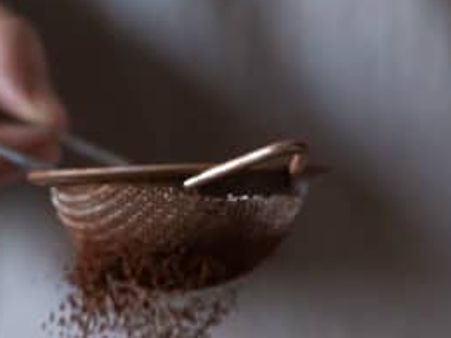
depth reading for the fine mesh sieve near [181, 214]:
79 centimeters
